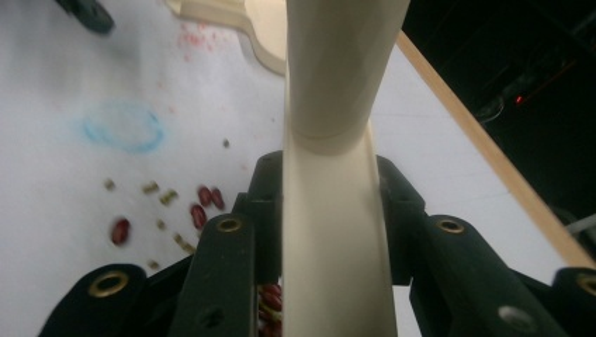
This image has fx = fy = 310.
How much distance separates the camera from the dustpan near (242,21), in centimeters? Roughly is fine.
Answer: Relative to the camera, the dustpan near (242,21) sits at a depth of 33cm.
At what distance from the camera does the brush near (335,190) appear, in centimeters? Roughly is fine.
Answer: The camera is separated from the brush near (335,190) by 9cm.
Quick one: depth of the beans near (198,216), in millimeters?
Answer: The distance between the lens and the beans near (198,216) is 192mm.
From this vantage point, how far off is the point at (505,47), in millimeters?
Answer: The distance from the camera to the point at (505,47) is 1224mm.
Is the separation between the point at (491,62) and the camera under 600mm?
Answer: nope
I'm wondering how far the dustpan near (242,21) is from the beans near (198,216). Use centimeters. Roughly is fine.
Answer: The distance from the beans near (198,216) to the dustpan near (242,21) is 23cm.
